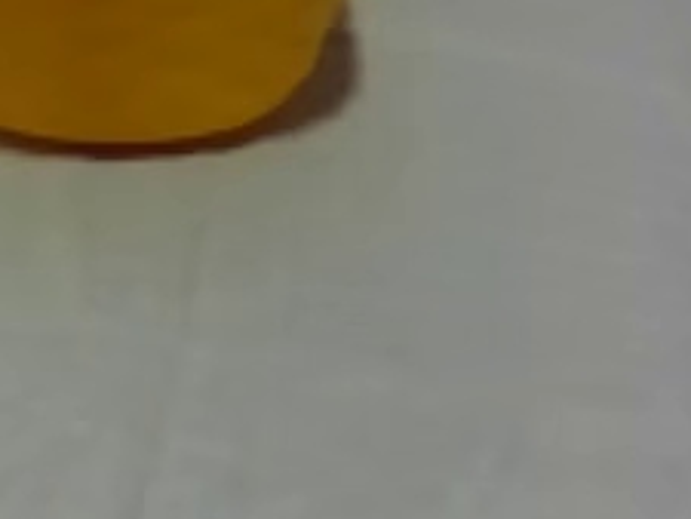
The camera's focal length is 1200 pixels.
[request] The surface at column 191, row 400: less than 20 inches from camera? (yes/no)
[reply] Yes
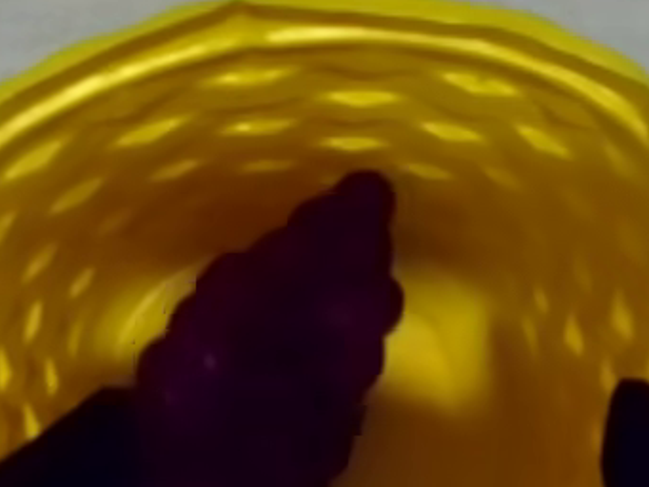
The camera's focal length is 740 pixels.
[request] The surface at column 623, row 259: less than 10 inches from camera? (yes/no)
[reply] Yes
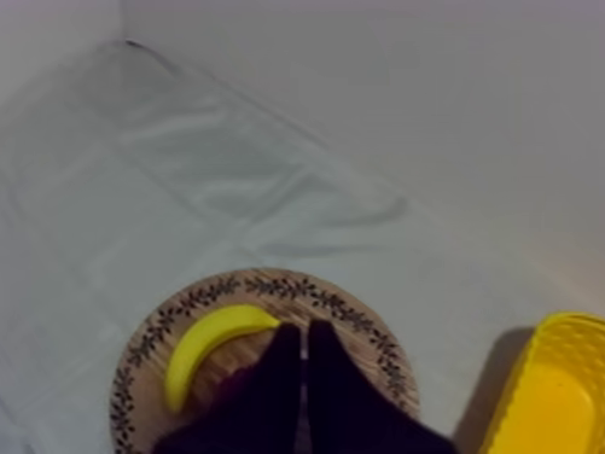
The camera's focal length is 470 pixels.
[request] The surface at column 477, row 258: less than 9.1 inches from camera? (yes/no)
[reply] No
